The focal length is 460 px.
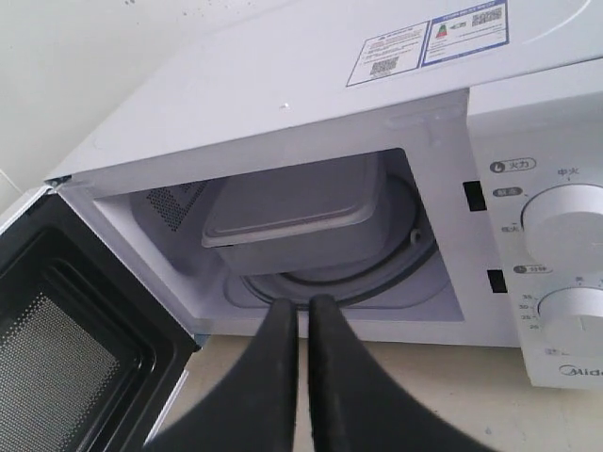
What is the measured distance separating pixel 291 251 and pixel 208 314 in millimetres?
126

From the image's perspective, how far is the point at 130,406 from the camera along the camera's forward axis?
17.41 inches

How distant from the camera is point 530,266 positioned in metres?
0.262

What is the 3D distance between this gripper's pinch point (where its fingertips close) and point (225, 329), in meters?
0.400

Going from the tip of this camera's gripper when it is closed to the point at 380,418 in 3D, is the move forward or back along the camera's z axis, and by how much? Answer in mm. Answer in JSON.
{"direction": "back", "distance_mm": 54}

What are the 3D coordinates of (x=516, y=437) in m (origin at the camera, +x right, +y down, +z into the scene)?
(0.159, 0.170, 0.344)

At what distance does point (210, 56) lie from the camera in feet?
1.580

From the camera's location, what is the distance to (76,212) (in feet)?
1.306

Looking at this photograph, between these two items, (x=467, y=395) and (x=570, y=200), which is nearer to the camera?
(x=570, y=200)

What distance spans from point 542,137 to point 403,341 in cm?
25.9

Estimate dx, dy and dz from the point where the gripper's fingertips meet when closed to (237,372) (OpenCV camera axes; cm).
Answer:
(-1.0, -0.3, -3.9)

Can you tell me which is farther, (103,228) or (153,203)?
(153,203)

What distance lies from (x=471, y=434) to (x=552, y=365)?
86mm

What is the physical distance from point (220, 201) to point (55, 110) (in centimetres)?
42.4

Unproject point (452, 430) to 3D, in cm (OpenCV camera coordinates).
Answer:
(2.0, 3.0, 6.2)

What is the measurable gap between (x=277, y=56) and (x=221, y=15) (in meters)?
0.209

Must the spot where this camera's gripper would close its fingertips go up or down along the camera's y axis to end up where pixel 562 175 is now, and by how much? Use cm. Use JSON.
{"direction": "up", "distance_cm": 4.6}

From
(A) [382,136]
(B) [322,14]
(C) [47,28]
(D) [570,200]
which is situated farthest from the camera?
(C) [47,28]

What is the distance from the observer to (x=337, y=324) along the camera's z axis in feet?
0.325

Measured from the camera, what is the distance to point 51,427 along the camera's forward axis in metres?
0.392

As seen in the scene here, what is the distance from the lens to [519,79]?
219 millimetres

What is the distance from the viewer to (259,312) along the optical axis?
0.469 m

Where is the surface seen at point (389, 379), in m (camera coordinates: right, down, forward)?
(0.015, 0.029, 0.079)

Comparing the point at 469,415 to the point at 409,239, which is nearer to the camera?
the point at 469,415

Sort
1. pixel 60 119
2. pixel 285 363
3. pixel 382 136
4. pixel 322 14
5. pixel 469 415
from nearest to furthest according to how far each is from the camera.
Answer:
pixel 285 363
pixel 382 136
pixel 469 415
pixel 322 14
pixel 60 119

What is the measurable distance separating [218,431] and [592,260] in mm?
224

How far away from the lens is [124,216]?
0.425 meters
